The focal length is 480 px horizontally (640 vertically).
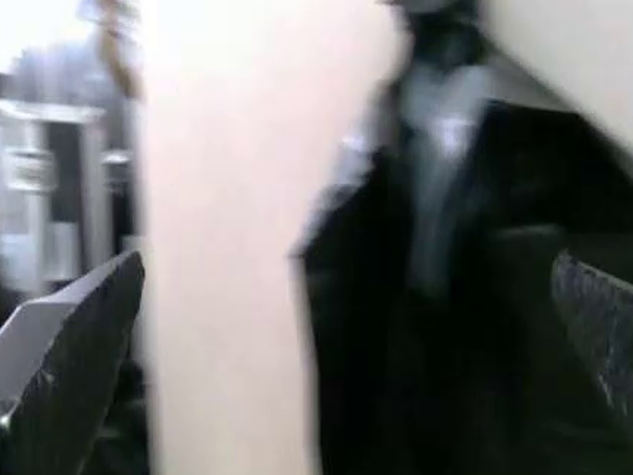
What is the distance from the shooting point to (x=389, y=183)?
31.5 centimetres

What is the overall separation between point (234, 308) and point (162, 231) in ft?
0.712

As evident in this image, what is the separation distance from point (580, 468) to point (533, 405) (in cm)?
3.8

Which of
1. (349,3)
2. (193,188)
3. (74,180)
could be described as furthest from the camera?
(74,180)

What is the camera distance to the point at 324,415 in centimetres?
41.2

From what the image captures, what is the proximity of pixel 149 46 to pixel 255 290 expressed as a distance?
404mm

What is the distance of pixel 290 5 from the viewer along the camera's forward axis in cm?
55.5

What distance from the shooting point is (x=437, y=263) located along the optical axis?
12.14 inches

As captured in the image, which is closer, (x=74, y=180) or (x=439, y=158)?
(x=439, y=158)

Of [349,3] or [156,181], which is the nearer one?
[349,3]

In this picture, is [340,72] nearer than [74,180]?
Yes

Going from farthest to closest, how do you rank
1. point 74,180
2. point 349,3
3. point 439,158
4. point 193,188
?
1. point 74,180
2. point 193,188
3. point 349,3
4. point 439,158

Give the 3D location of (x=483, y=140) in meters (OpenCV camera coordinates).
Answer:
(0.093, -0.041, 0.274)

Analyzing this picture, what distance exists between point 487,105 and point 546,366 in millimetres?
137

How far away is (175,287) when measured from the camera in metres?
0.756

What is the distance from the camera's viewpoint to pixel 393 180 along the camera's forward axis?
31.5 cm

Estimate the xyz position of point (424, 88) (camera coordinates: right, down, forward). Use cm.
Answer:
(8.2, -8.6, 37.7)

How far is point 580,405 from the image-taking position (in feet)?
0.982

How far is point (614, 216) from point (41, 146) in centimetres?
128.9

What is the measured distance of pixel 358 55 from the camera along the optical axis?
48.5 centimetres

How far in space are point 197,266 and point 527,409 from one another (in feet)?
1.646

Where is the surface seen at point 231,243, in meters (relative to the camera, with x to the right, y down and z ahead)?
(-0.117, 0.006, 0.646)

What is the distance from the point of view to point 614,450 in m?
0.286
